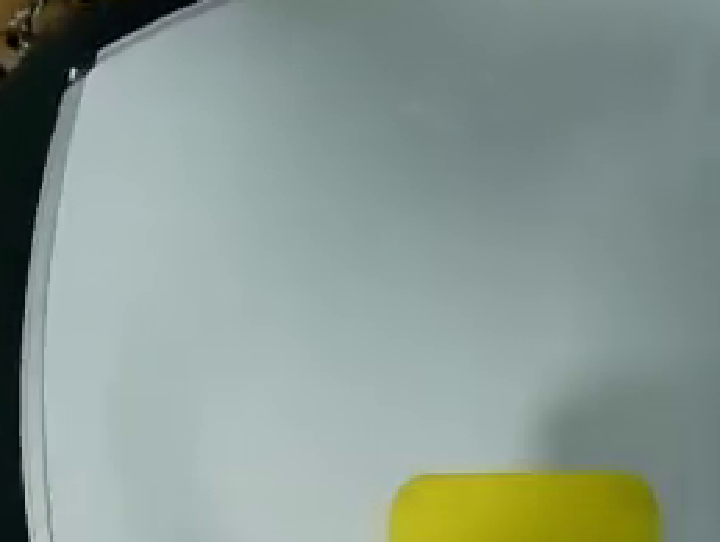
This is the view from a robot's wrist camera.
Would you say the surface at (x=120, y=434) or the surface at (x=207, y=154) is farther from the camera? Use a full sentence.
Answer:
Of the surface at (x=120, y=434) and the surface at (x=207, y=154), the camera is farther from the surface at (x=207, y=154).
How far into the scene is the surface at (x=546, y=326), counting from the camera? Use a full sentence.
Answer:
The distance between the lens and the surface at (x=546, y=326) is 193 millimetres.
If I'm looking through this camera, how far away is the surface at (x=599, y=148)? Use a full sentence.
Answer:
The depth of the surface at (x=599, y=148) is 215 millimetres.
Can you tell me which is farther away, the surface at (x=543, y=240) or the surface at (x=524, y=73)? Use a full sentence.
Answer:
Out of the surface at (x=543, y=240) and the surface at (x=524, y=73), the one further from the camera is the surface at (x=524, y=73).
Need depth of the surface at (x=532, y=207) from the camera. Use a full sentence.
Answer:
The camera is separated from the surface at (x=532, y=207) by 212 millimetres.
How much is the distance from the surface at (x=546, y=326) to the surface at (x=543, y=240)? Use a full sentence.
Answer:
The segment joining the surface at (x=546, y=326) and the surface at (x=543, y=240) has a length of 33 millimetres.
